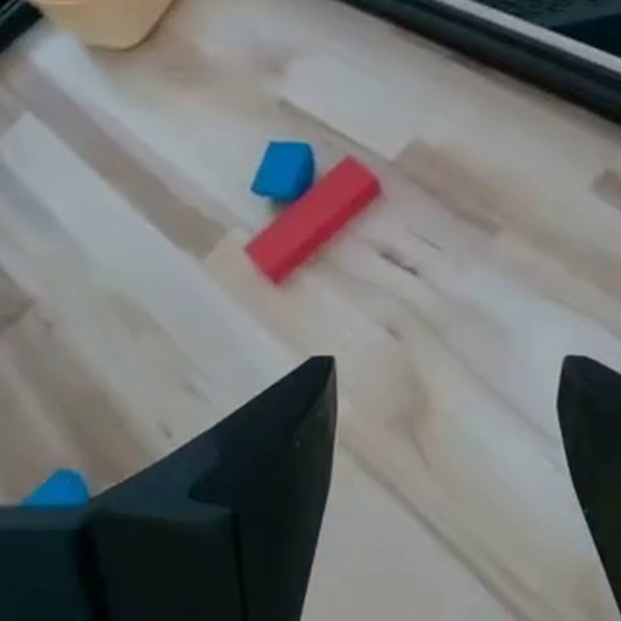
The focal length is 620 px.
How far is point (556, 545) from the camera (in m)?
0.278
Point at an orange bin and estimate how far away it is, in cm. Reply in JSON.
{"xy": [97, 2], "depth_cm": 48.9}
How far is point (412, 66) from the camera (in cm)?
44.0
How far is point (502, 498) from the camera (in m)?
0.293
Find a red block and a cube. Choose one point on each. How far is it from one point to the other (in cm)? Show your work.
Red block: at (343, 191), depth ≈ 38.6 cm
Cube: at (289, 162), depth ≈ 39.9 cm
Offset across the image ≈ 4.1 cm
Depth offset = 39.9 - 38.6 = 1.3 cm
Distance = √(offset across the image² + depth offset²) = √(4.1² + 1.3²) = 4.3 cm
